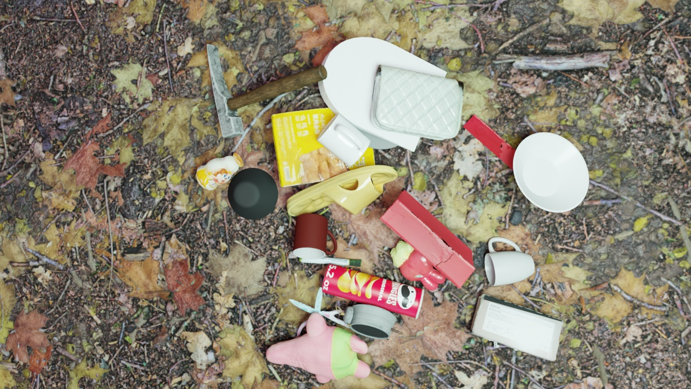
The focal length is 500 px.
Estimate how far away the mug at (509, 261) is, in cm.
108.3
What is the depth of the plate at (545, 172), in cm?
104.8
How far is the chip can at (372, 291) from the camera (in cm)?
111.6
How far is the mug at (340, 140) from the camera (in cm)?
104.7
